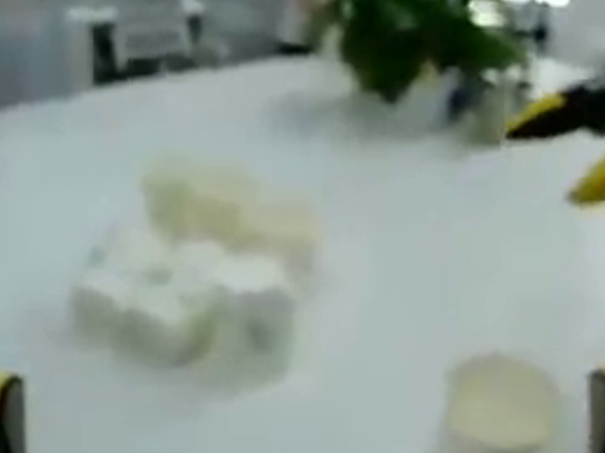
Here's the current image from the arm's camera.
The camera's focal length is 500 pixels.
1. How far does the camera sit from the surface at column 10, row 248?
about 47.9 cm
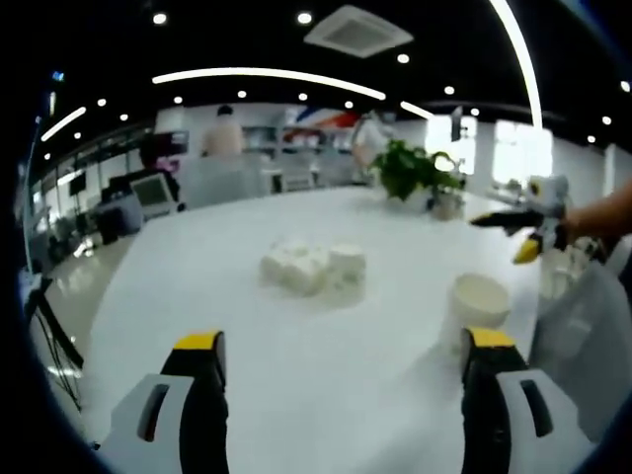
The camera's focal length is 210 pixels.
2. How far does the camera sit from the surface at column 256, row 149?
about 452.2 cm
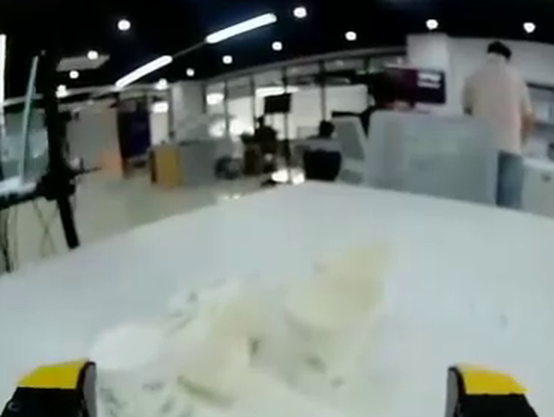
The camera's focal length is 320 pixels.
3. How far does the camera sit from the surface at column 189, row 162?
about 533.0 cm
